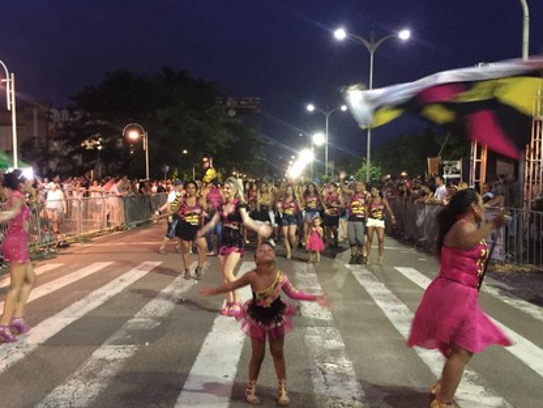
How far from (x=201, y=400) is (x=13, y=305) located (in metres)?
3.06

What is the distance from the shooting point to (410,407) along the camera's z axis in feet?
16.8

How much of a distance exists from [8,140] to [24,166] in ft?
156

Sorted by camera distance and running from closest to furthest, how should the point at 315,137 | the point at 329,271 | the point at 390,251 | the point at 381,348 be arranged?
the point at 381,348
the point at 329,271
the point at 390,251
the point at 315,137

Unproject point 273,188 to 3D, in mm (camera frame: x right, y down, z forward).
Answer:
(51, -404, 17588)

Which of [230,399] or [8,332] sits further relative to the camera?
[8,332]

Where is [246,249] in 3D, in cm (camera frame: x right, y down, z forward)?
(-66, 116, 1654)

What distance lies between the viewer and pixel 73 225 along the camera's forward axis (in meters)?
18.1

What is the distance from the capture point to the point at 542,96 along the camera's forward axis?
14903 millimetres

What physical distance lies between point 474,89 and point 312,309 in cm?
626

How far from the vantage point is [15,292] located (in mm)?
7117

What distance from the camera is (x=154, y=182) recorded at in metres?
36.3

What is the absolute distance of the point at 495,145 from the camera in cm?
1908

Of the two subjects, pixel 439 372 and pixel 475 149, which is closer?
pixel 439 372

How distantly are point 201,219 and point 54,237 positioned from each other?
6.35 m

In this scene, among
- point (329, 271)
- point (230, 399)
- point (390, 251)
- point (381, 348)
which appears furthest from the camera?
point (390, 251)

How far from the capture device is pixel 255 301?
5.20 metres

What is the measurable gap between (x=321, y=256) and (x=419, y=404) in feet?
32.6

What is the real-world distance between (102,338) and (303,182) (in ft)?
36.4

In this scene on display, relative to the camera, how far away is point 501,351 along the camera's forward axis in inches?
273

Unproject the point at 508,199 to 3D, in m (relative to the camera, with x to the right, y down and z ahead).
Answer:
(7.32, -0.13, 20.12)

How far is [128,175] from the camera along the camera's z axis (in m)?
40.7

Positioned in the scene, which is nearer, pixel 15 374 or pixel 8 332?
pixel 15 374
